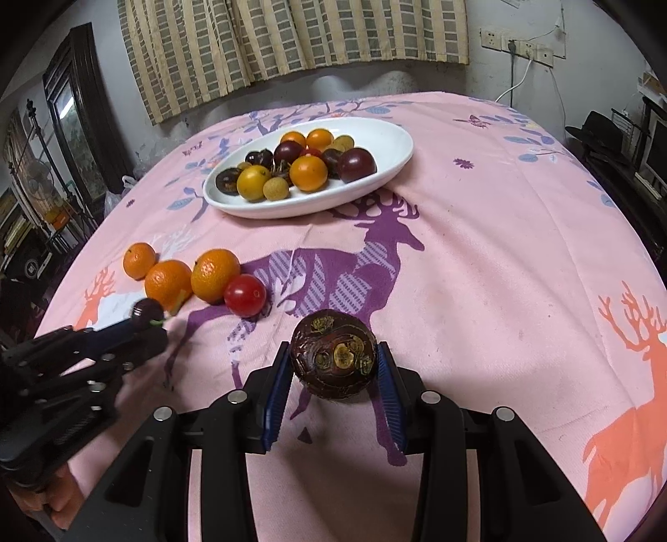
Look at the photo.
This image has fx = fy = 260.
grip width for the dark brown round fruit at [332, 347]: 3.8 cm
gripper opening for the red tomato at [246, 292]: 2.8 cm
depth at the red tomato at [246, 292]: 16.1 cm
camera-nearest of the pink deer-print cloth at [503, 279] and the dark brown round fruit at [332, 347]: the dark brown round fruit
